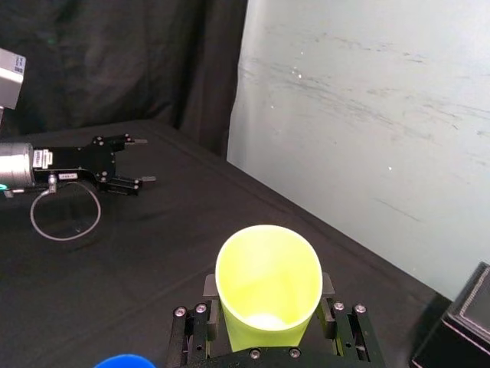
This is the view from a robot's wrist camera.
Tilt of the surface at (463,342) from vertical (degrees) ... 0
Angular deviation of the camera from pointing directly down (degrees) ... 60
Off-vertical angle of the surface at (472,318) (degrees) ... 89
